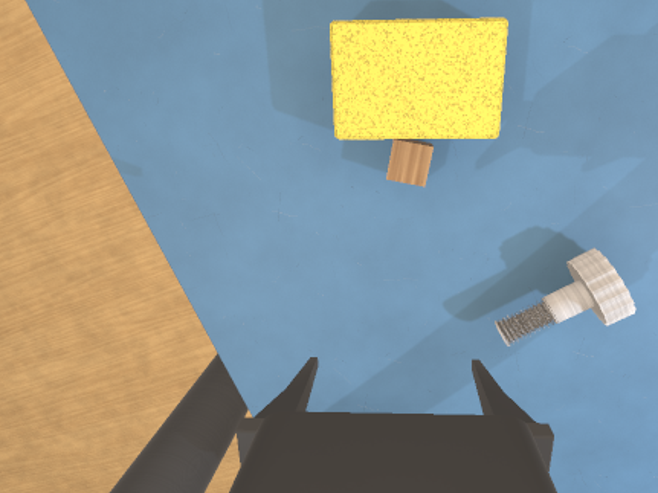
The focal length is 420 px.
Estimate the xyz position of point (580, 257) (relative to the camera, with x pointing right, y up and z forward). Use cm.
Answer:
(16.6, -0.7, 25.4)

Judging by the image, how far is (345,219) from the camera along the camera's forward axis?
29.7 cm

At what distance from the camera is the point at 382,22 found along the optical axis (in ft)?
0.726

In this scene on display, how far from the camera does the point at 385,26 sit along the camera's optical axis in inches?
8.71

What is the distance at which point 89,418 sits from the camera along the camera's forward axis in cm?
154.7

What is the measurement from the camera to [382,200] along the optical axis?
0.287 meters

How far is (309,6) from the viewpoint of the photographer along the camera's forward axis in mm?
258

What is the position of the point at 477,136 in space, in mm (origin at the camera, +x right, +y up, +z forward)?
(86, 63, 229)

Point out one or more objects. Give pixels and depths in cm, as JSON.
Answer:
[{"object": "sponge", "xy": [417, 78], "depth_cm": 22.6}, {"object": "bolt", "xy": [576, 298], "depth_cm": 25.0}, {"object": "cube", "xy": [409, 162], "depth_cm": 25.1}]

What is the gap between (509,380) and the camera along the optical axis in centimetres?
31.3

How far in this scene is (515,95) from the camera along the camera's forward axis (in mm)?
249
